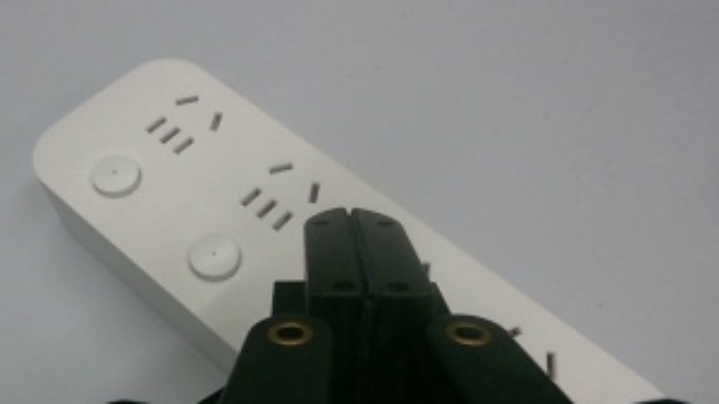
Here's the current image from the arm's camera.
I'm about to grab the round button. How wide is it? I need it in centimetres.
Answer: approximately 1.4 cm
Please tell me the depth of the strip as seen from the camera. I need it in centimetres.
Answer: approximately 15.7 cm
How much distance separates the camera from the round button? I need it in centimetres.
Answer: approximately 14.7 cm
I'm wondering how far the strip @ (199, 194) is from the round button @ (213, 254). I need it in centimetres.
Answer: approximately 2.2 cm
